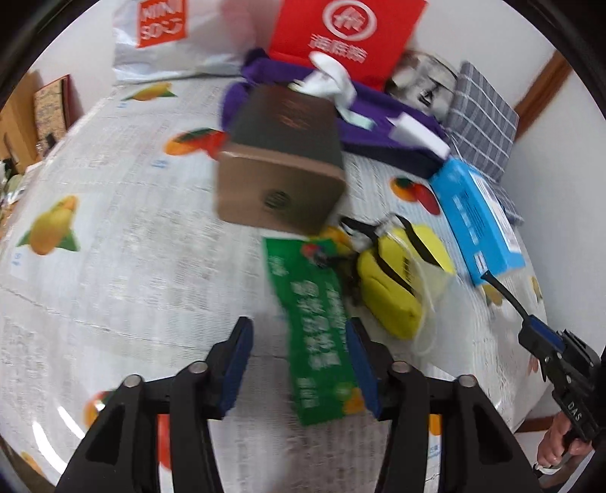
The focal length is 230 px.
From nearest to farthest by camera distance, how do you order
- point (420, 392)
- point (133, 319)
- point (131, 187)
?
1. point (420, 392)
2. point (133, 319)
3. point (131, 187)

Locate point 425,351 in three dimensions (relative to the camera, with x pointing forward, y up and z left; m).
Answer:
(0.160, -0.072, -0.102)

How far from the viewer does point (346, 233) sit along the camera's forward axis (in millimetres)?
189

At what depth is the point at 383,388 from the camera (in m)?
0.069

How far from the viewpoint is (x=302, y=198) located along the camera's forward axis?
0.463 feet

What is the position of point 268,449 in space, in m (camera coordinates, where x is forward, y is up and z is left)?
(0.103, -0.108, 0.018)

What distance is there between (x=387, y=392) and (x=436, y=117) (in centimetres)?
51.3

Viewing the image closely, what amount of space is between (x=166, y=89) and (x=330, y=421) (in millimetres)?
425

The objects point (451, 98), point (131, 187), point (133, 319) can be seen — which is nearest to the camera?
point (133, 319)

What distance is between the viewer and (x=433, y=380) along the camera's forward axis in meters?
0.070

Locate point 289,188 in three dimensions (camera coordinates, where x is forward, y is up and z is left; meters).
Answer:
(0.133, 0.044, 0.006)

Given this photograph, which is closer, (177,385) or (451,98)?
(177,385)

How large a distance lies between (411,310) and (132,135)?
1.009 feet

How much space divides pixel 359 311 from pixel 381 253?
4.4 cm

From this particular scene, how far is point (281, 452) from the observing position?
0.104 m

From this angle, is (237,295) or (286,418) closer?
(286,418)

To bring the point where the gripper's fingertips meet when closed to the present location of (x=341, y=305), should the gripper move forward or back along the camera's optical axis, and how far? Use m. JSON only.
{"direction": "forward", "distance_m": 0.021}

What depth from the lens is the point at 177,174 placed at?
170mm

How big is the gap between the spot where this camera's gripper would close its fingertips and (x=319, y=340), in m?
0.018

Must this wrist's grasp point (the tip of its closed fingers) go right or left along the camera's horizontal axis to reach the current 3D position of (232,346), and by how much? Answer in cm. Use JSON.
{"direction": "left", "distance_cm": 2.8}

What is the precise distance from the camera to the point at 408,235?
0.581 feet

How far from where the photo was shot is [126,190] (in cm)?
14.9

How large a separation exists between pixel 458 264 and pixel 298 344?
0.686ft

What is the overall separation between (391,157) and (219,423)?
0.307 m

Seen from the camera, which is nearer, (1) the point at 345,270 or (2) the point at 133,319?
(2) the point at 133,319

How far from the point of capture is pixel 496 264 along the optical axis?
0.182 metres

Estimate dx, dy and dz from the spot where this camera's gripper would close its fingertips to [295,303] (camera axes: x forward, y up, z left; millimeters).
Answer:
(13, 10, 2)
